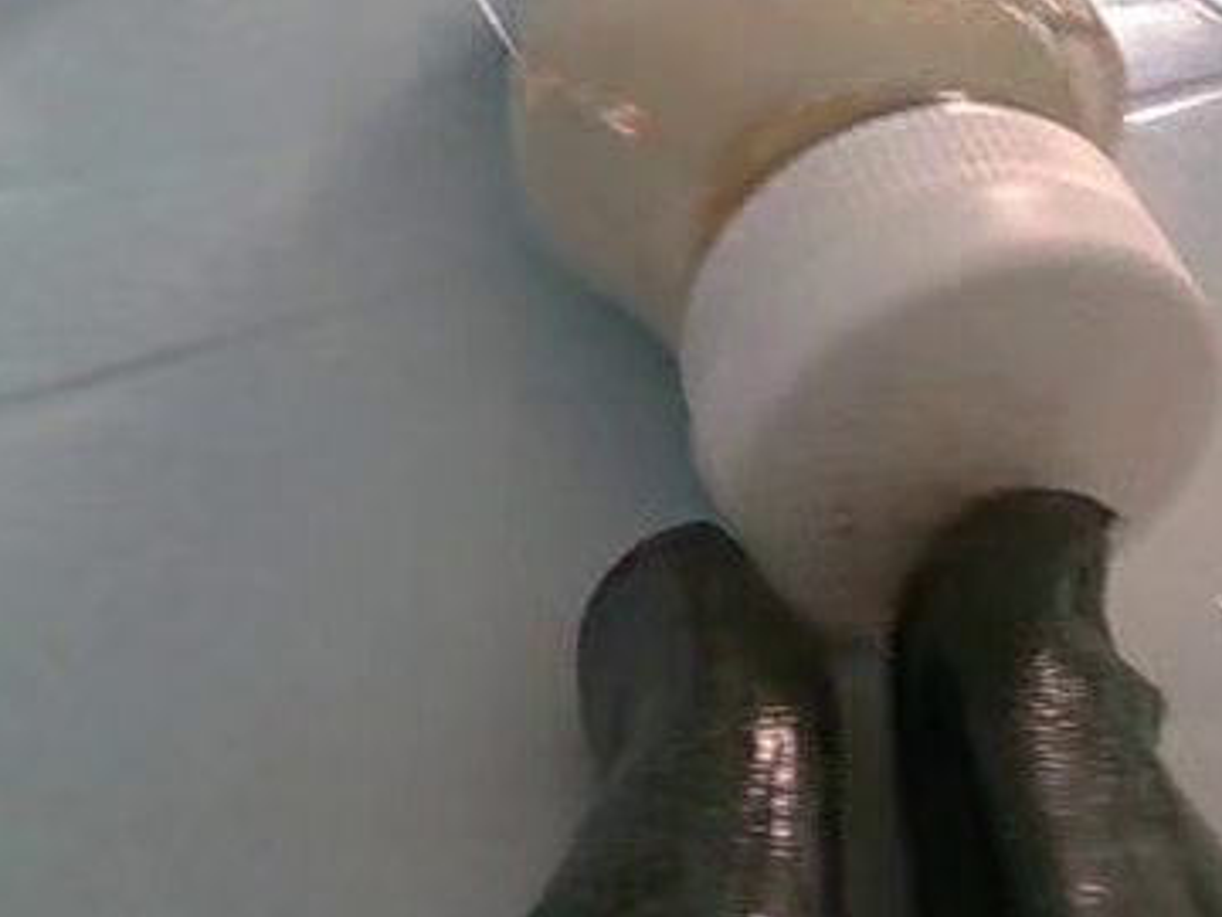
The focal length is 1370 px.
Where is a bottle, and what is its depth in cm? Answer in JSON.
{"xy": [823, 110], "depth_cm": 10.3}
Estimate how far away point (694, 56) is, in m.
0.11
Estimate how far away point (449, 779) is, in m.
0.10
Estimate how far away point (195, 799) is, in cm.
9.5
